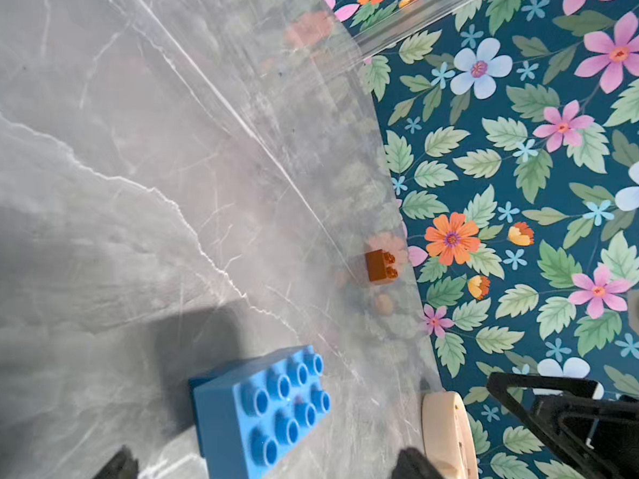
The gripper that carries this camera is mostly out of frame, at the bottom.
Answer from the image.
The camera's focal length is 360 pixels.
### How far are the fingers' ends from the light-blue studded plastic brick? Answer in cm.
3.5

